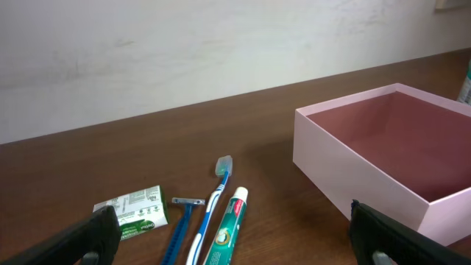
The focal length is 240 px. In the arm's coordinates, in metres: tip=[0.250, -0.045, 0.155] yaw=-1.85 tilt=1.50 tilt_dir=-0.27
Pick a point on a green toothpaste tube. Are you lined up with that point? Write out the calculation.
Green toothpaste tube: pixel (219, 254)
Spot straight below the gripper: below the picture
Gap right in the picture ~ -0.030 m
Gap up in the picture ~ 0.083 m
Picture right, in the arm's axes = (cos(yaw), sin(yaw)) = (cos(-1.85), sin(-1.85)) = (-0.276, -0.961)
Picture up, in the arm's axes = (-sin(yaw), cos(yaw)) = (0.961, -0.276)
Move = gap right * picture right + gap up * picture up = -0.030 * (-0.276, -0.961) + 0.083 * (0.961, -0.276) = (0.088, 0.006) m
Goal = tip + move = (0.250, -0.045) + (0.088, 0.006) = (0.338, -0.039) m
Distance to move = sqrt(0.088**2 + 0.006**2) = 0.088 m
Lined up (within 0.02 m)? 0.088 >= 0.02, so no
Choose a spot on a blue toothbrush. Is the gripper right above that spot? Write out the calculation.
Blue toothbrush: pixel (224, 161)
Spot straight below the gripper: below the picture
Gap right in the picture ~ -0.032 m
Gap up in the picture ~ 0.239 m
Picture right, in the arm's axes = (cos(yaw), sin(yaw)) = (cos(-1.85), sin(-1.85)) = (-0.276, -0.961)
Picture up, in the arm's axes = (-sin(yaw), cos(yaw)) = (0.961, -0.276)
Move = gap right * picture right + gap up * picture up = -0.032 * (-0.276, -0.961) + 0.239 * (0.961, -0.276) = (0.239, -0.035) m
Goal = tip + move = (0.250, -0.045) + (0.239, -0.035) = (0.489, -0.080) m
Distance to move = sqrt(0.239**2 + (-0.035)**2) = 0.242 m
Lined up (within 0.02 m)? 0.242 >= 0.02, so no
